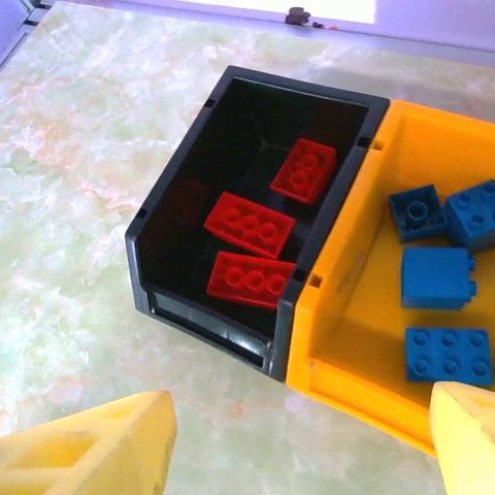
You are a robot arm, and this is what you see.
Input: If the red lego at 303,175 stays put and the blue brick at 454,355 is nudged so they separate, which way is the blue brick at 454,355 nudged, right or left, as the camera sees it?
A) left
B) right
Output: B
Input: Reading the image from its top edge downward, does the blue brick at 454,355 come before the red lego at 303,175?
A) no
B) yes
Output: A
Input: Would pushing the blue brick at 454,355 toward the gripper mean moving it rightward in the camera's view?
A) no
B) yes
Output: A
